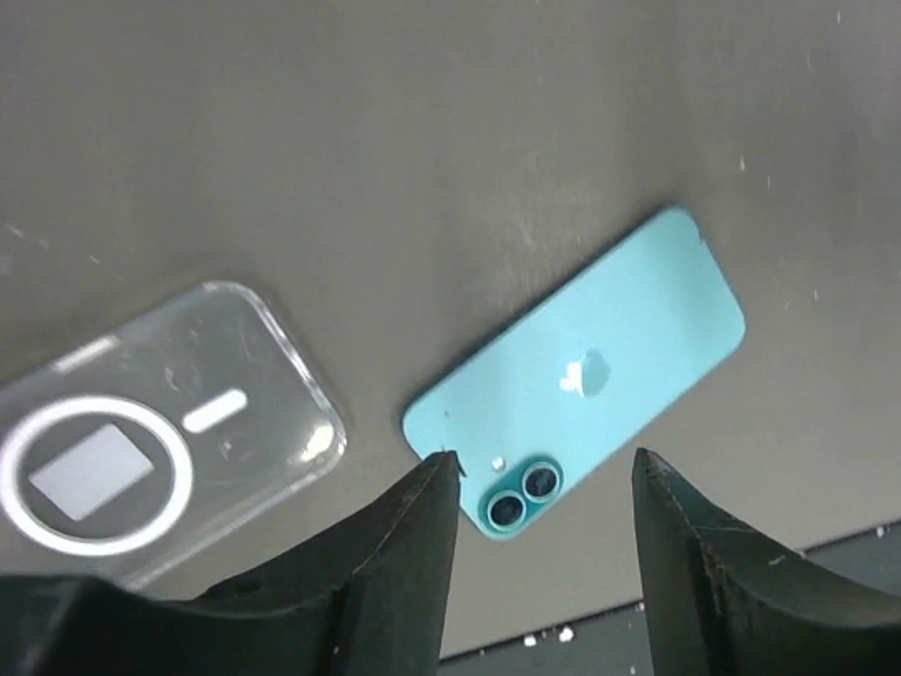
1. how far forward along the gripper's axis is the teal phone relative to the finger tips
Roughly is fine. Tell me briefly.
Roughly 9 cm.
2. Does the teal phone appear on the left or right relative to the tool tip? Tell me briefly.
Easy: right.
